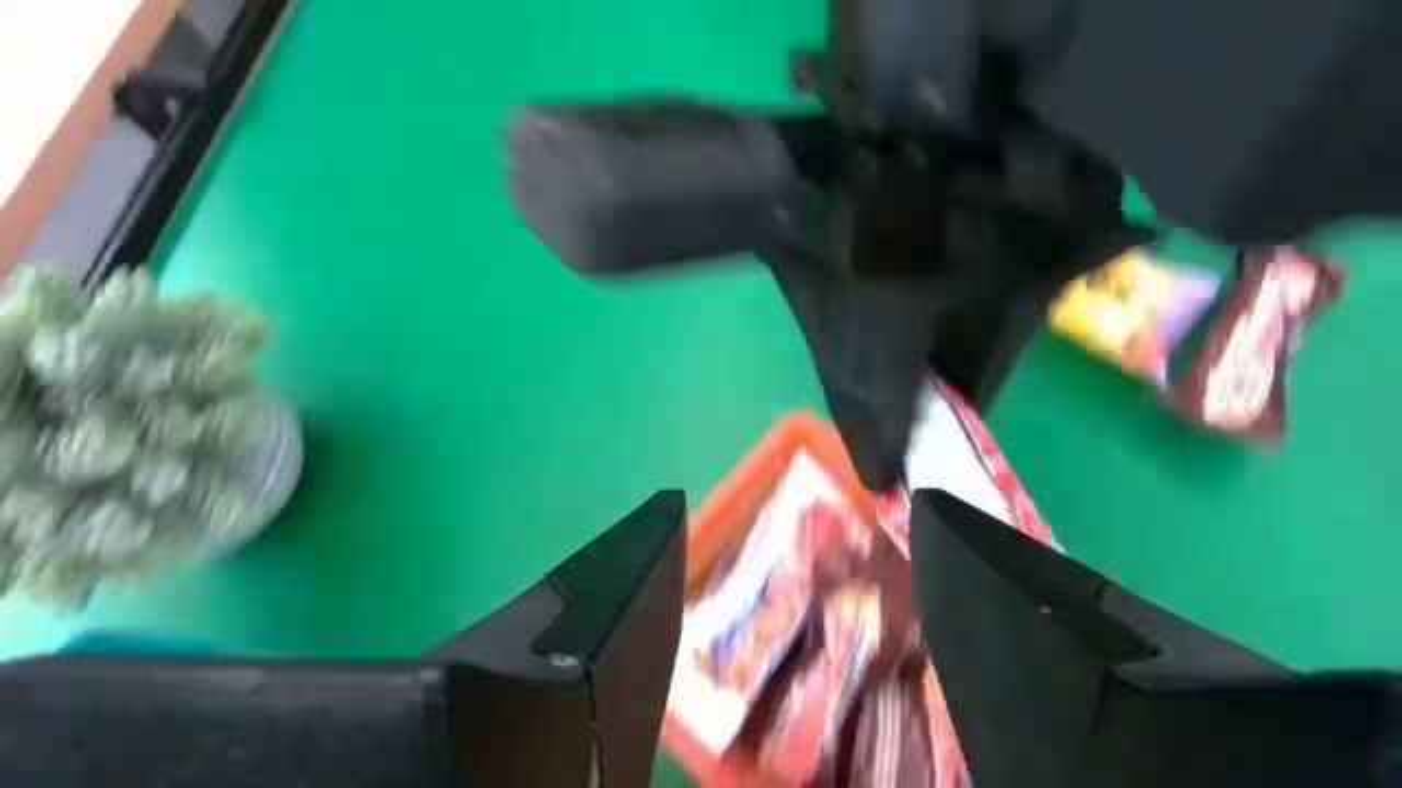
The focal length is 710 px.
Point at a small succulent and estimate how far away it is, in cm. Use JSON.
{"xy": [134, 403], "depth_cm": 27.3}
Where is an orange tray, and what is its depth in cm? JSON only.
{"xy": [724, 522], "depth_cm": 26.0}
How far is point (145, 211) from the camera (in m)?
0.492
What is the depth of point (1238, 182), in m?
0.093
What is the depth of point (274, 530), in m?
0.360
